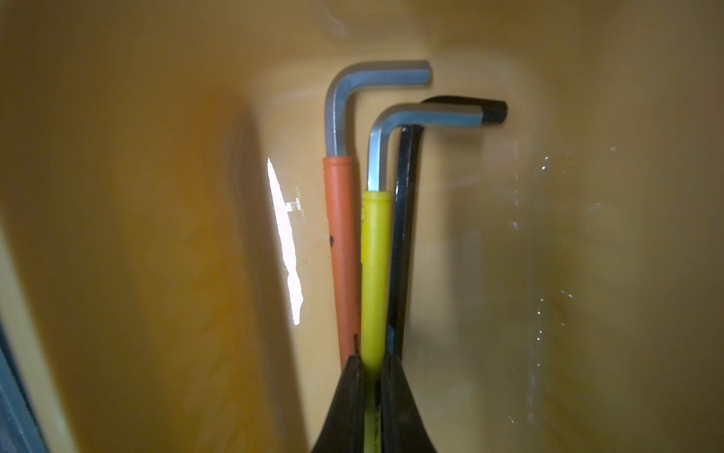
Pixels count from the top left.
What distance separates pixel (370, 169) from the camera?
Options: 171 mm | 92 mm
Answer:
92 mm
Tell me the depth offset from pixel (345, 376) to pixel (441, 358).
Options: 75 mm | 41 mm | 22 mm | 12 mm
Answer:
41 mm
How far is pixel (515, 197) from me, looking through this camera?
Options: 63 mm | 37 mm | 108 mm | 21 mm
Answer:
108 mm
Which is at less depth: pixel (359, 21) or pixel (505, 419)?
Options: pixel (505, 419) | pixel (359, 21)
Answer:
pixel (359, 21)
